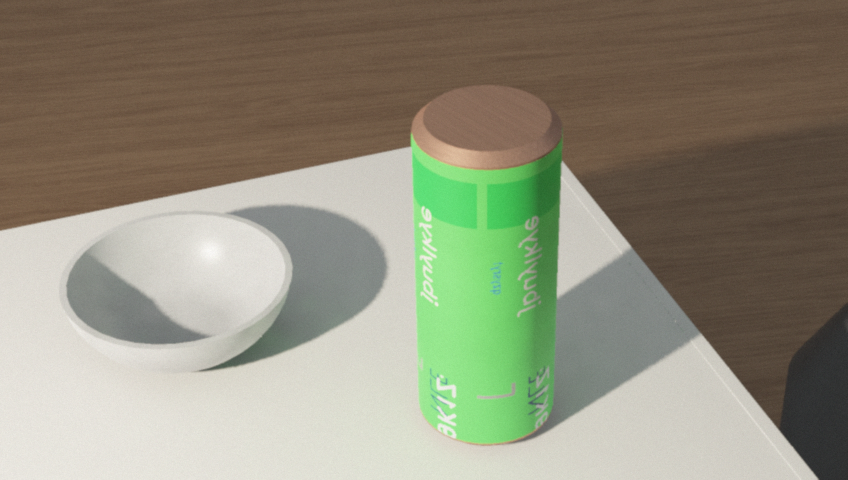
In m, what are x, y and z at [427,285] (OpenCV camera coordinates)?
(0.001, 0.017, 0.588)

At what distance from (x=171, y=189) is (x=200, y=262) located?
67.4 centimetres

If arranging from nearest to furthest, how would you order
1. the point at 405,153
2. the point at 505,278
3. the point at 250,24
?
the point at 505,278, the point at 405,153, the point at 250,24

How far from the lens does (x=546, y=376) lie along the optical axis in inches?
24.16

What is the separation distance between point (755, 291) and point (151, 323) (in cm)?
66.3

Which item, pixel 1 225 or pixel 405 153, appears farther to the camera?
pixel 1 225

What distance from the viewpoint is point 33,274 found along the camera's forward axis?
72.0 centimetres

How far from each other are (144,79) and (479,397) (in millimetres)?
982

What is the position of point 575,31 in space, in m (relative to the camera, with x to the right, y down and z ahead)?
(0.148, -0.204, 1.581)

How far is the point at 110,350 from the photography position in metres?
0.63

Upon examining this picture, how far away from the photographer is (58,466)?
2.028 feet

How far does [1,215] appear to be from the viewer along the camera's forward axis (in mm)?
1338

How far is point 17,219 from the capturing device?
1332 millimetres

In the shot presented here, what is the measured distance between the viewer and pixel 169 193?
1360 millimetres

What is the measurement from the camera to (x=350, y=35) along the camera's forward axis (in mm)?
1583

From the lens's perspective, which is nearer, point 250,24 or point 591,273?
point 591,273

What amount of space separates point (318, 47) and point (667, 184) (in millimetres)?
396

